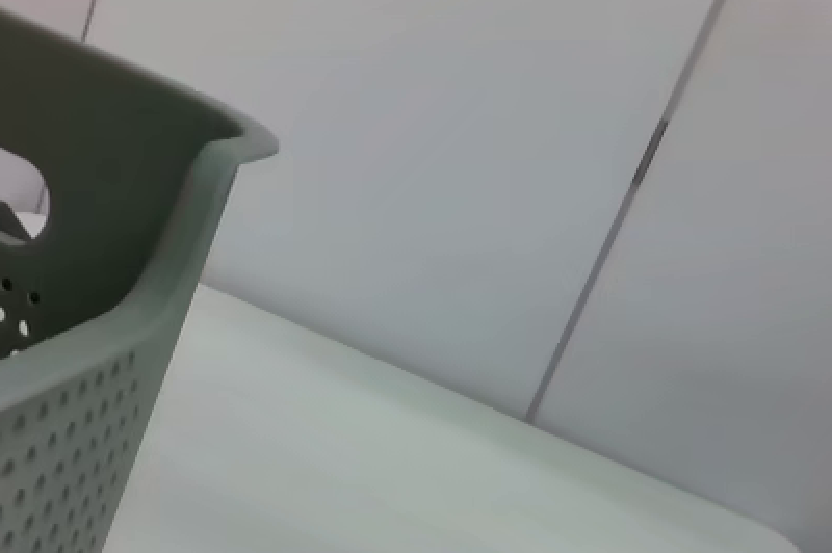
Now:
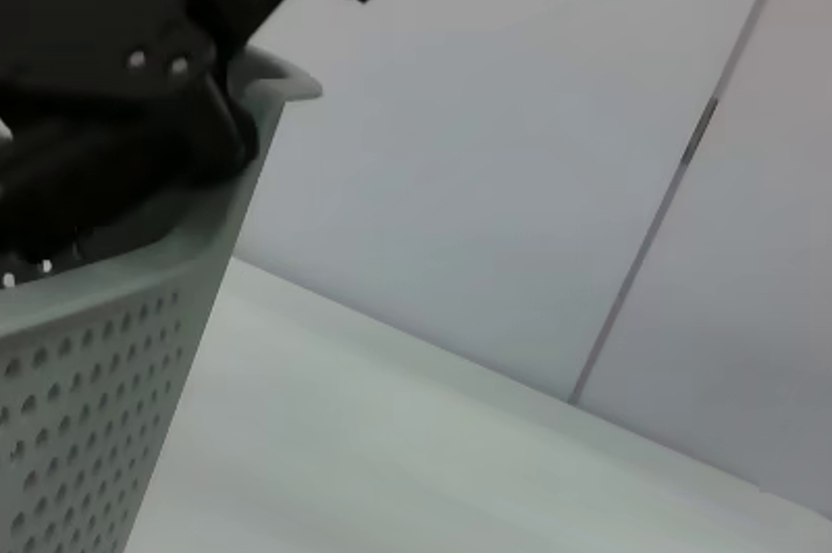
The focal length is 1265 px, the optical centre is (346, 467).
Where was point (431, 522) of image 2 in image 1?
[391, 551]
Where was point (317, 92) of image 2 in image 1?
[273, 149]
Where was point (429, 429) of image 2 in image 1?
[387, 452]
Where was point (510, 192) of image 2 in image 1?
[465, 211]
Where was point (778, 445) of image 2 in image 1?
[732, 462]
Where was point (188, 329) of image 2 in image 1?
[144, 386]
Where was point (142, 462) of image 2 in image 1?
[98, 519]
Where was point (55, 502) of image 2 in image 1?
out of view
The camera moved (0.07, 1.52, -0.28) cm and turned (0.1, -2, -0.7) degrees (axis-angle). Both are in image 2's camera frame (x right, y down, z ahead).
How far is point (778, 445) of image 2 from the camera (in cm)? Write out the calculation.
Match in image 1: (732, 462)
Lens distortion: small
Corrected for the turn = (732, 462) rotated by (-0.1, 2, 0.7) degrees = (781, 469)
Disparity in y = 469 - 445 = 24 px
Pixels from centre = 469 - 467 = 2 px
Depth = (focal length · move down - pixels from centre · move ahead) / disparity = (1265 · 1.52 - 2 · (-0.28)) / 24 = (1922.8 - (-0.56)) / 24 = 1923.36 / 24 = 80.1 cm
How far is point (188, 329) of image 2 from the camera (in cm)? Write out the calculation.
Match in image 1: (144, 386)
Lens distortion: small
Corrected for the turn = (144, 386) rotated by (-0.1, 2, 0.7) degrees = (190, 386)
Disparity in y = 386 - 329 = 57 px
Pixels from centre = 386 - 467 = -81 px
Depth = (focal length · move down - pixels from centre · move ahead) / disparity = (1265 · 1.52 - (-81) · (-0.28)) / 57 = (1922.8 - 22.68) / 57 = 1900.12 / 57 = 33.3 cm
